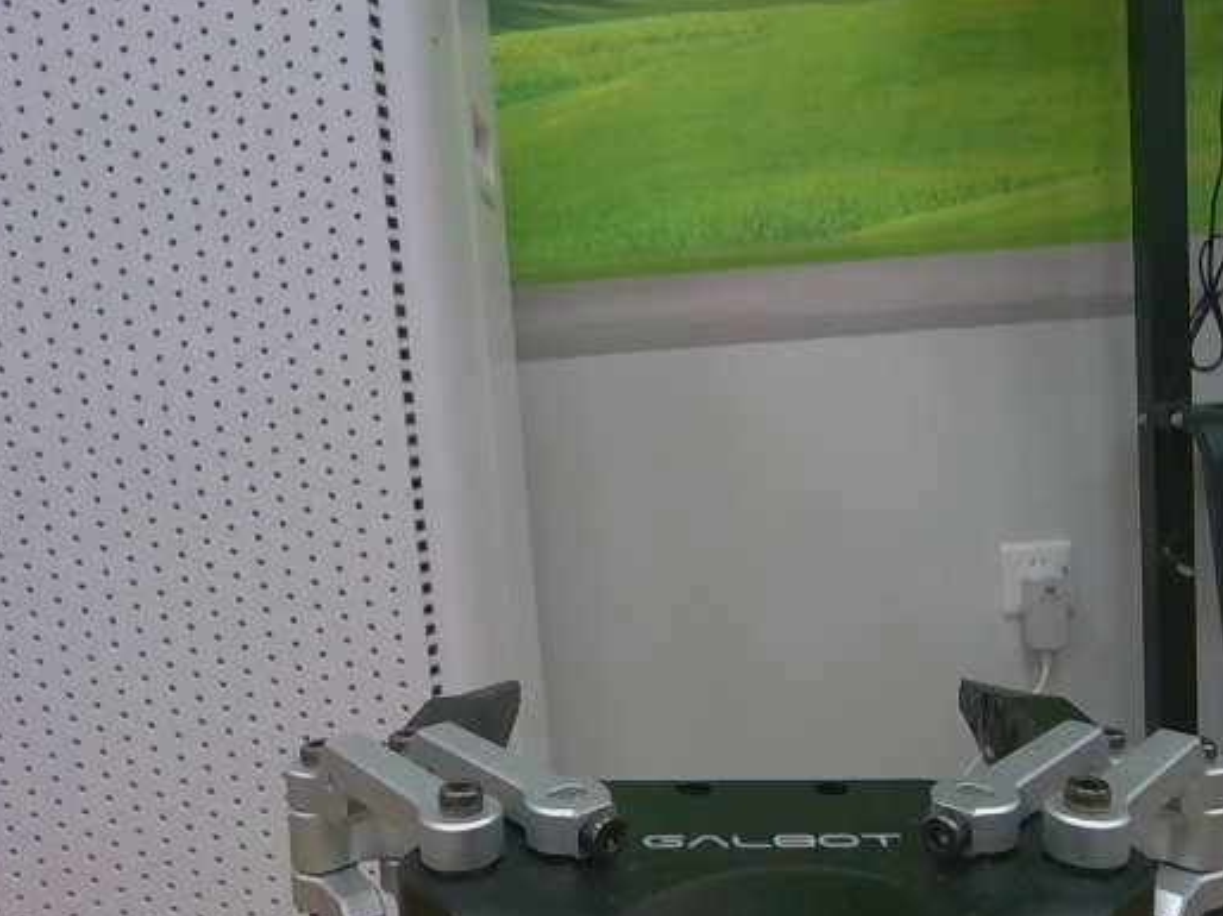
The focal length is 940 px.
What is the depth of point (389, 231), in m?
0.586
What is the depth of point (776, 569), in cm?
108.5
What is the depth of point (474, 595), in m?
0.631
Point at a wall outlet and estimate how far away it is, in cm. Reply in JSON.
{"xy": [1026, 560], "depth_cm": 108.1}
